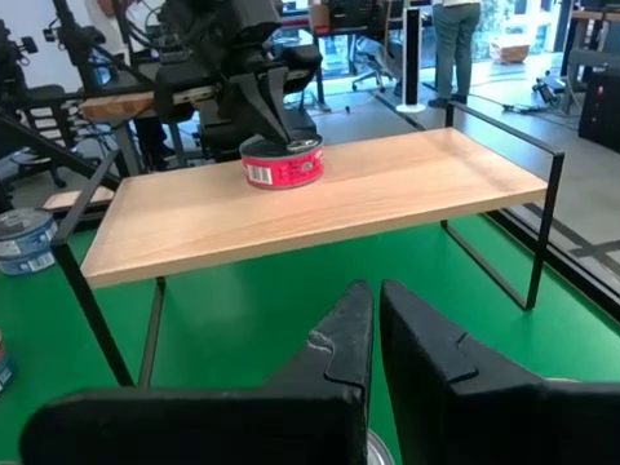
[request] What distance is the point at (146, 237) from the camera at? Give it in centimeters. Just the number.
[reply] 35.8
[request] Tell which is farther away: the point at (363, 315) or the red label at pixel (282, 164).
[reply] red label at pixel (282, 164)
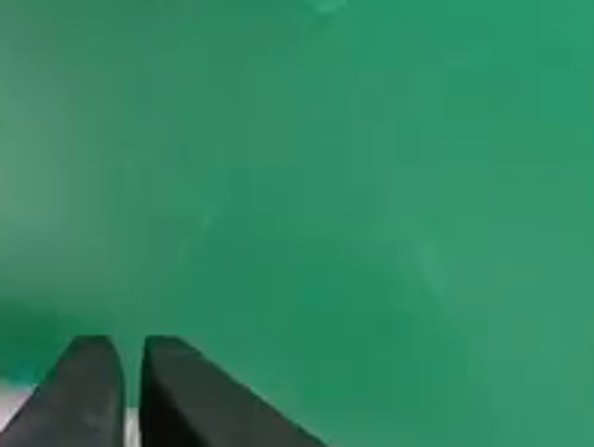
[request] What distance is the point at (110, 309) from the camera at? Give it in centimeters. Just the number.
[reply] 22.3
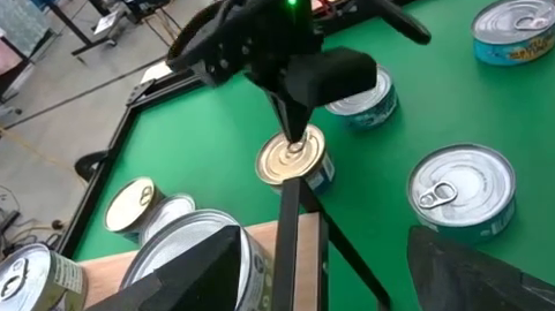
[request] What distance is the point at (212, 277) from the camera at? Give it in centimeters. Just the number.
[reply] 7.8
